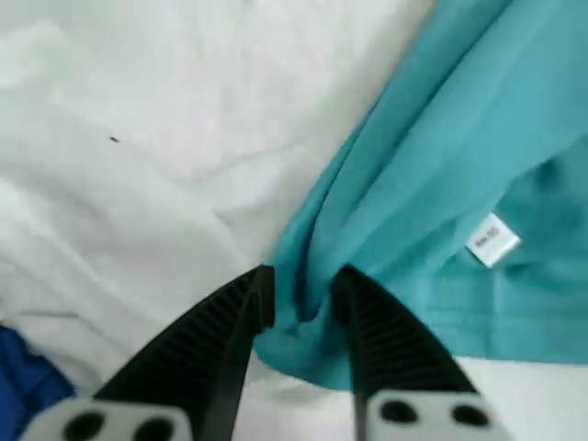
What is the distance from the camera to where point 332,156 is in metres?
0.159

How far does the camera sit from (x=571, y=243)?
5.36 inches

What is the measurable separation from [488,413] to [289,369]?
3.14 inches

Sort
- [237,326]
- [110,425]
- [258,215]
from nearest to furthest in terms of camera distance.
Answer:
1. [110,425]
2. [237,326]
3. [258,215]

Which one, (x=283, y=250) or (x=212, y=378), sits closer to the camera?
(x=212, y=378)

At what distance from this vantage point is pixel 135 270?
15.5 centimetres

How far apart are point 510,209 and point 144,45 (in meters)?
0.153

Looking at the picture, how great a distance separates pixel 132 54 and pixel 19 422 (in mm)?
150

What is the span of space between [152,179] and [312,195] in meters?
0.059

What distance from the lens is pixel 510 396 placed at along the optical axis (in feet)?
0.509

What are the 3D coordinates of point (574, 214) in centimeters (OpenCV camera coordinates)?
(9.1, -0.2, 13.4)

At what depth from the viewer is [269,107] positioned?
0.163m

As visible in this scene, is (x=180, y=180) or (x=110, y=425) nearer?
(x=110, y=425)

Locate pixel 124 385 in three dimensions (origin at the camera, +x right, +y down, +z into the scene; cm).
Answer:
(-3.4, 3.3, 8.3)

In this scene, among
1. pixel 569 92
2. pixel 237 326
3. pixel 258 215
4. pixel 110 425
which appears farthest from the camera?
pixel 258 215

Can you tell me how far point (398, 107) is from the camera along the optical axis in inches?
5.55

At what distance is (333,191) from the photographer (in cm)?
14.4

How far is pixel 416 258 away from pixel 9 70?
0.167m

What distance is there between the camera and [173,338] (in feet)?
0.321

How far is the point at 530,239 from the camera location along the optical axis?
0.140 m

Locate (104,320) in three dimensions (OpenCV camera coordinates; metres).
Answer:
(-0.072, 0.038, 0.159)

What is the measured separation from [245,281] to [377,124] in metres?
0.069

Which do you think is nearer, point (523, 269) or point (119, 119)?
point (523, 269)
